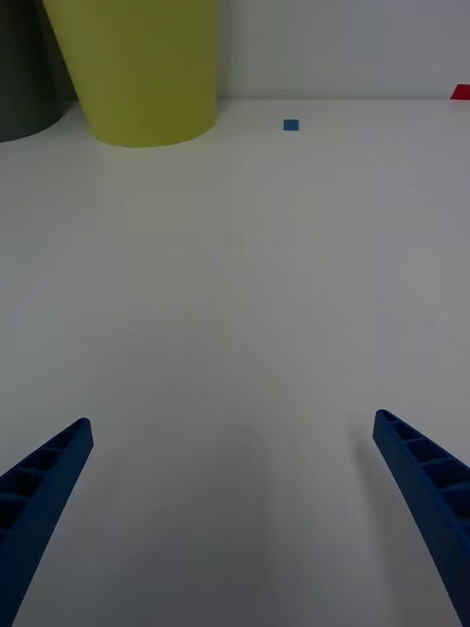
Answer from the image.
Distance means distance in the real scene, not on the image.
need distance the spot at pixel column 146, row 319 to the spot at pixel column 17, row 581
Roughly 16.9 centimeters.
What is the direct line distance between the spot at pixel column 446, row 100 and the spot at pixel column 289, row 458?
Roughly 56.8 centimeters.
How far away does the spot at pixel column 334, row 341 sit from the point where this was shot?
Roughly 22.4 centimeters.
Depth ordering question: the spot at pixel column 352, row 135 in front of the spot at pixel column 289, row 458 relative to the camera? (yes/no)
No.
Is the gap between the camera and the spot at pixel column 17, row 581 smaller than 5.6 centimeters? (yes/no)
No.
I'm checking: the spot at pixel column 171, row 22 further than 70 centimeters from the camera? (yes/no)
No.
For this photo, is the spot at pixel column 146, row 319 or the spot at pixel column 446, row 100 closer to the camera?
The spot at pixel column 146, row 319.
